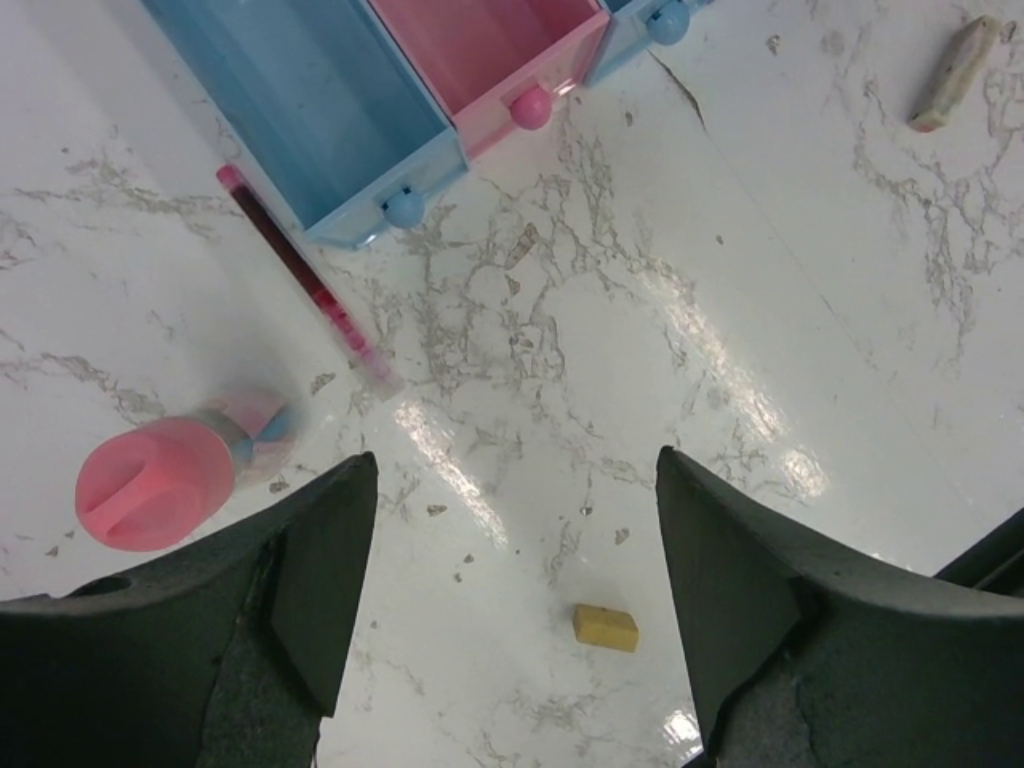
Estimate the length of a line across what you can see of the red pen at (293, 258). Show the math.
Real size ~ 14.0 cm
Edge pixels: (223, 166), (394, 391)
Apparent size = sqrt((394 - 223)**2 + (391 - 166)**2) = 283 px
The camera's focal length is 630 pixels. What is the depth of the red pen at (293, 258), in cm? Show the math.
Distance = focal length * real size / apparent size = 630 * 14.0 / 283 = 31.2 cm
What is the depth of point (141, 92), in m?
0.31
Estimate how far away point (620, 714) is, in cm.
36.5
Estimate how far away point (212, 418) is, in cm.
24.9
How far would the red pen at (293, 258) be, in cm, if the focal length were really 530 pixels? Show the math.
Distance = focal length * real size / apparent size = 530 * 14.0 / 283 = 26.2 cm
